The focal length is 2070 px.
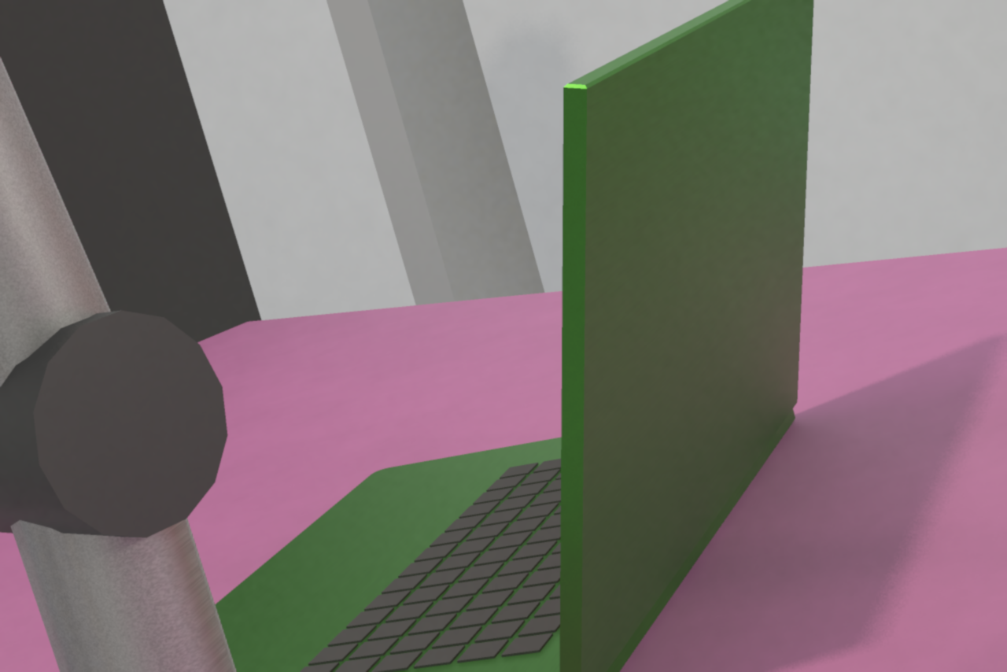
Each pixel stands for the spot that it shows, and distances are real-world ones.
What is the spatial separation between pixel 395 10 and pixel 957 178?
1424mm

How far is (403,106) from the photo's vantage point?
8.184 ft

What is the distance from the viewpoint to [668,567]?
2.723 feet

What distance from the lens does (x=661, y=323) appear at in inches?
30.80

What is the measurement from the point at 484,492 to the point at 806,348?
25.8cm

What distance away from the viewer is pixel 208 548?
3.701 ft

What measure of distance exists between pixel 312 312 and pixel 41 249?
10.811 feet

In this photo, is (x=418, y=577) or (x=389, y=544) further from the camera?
(x=389, y=544)

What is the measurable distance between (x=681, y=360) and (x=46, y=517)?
10.93 inches

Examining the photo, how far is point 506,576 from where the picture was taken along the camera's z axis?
34.86 inches

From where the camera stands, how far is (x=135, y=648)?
662 mm

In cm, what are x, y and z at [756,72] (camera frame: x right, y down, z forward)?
(10.9, -11.4, 89.2)

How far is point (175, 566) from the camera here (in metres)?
0.669

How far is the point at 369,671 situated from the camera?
2.682 feet

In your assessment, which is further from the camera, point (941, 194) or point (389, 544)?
point (941, 194)

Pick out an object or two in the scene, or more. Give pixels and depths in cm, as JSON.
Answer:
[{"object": "laptop", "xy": [636, 390], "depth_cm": 75.8}]

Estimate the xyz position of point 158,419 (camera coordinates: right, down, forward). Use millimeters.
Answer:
(-109, 26, 654)

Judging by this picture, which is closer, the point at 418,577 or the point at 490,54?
the point at 418,577
